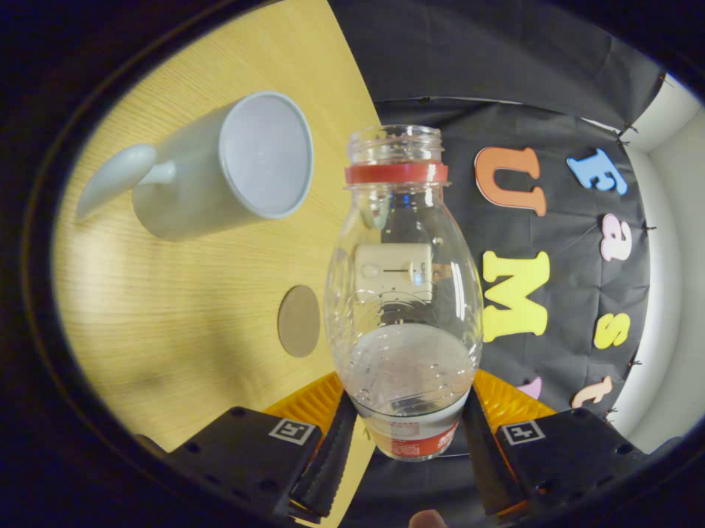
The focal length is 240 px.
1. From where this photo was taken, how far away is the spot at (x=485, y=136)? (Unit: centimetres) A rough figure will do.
Roughly 78 cm.
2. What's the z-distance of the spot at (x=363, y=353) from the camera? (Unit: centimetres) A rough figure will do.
Roughly 9 cm.
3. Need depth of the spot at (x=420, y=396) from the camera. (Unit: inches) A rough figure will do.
Roughly 3 in.
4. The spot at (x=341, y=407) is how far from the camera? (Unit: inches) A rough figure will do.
Roughly 4 in.
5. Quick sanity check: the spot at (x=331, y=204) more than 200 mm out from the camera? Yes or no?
Yes.
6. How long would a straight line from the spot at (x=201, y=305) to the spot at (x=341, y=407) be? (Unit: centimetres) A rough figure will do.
Roughly 18 cm.
